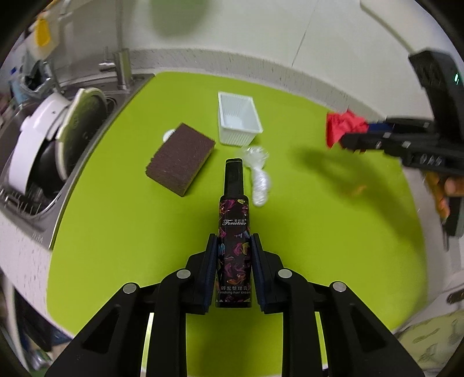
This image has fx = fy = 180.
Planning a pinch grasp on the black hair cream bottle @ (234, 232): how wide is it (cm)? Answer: Probably around 2.1 centimeters.
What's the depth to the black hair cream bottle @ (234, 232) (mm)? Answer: Its depth is about 116 millimeters.
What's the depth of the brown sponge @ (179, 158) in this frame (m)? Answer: It's 0.167 meters away.
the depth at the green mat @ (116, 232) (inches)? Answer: It's 6.1 inches away.
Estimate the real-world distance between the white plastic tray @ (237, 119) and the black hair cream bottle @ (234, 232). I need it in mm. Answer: I'd say 205 millimeters.
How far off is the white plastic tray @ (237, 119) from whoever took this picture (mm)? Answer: It's 261 millimeters away.
